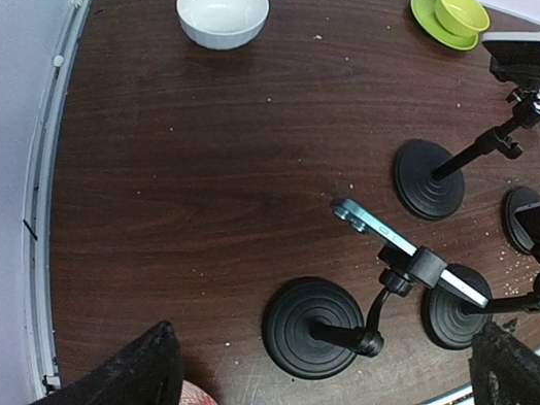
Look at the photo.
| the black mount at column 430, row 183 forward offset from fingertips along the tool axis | 32.9 cm |
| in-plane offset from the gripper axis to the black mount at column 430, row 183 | 13.5 cm to the right; 11.3 cm down |
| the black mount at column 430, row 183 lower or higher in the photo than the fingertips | higher |
